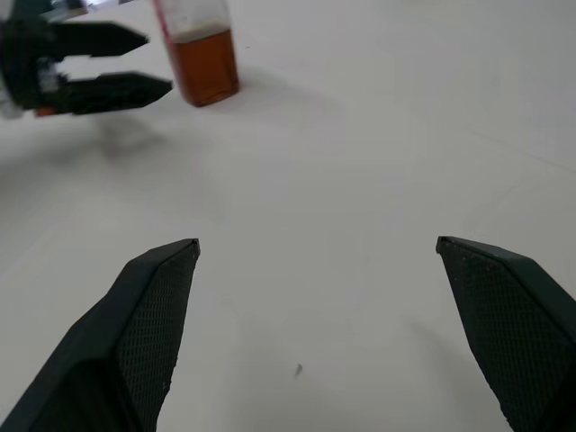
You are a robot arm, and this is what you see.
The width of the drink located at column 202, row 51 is six centimetres.
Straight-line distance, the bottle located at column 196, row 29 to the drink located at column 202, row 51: two centimetres.
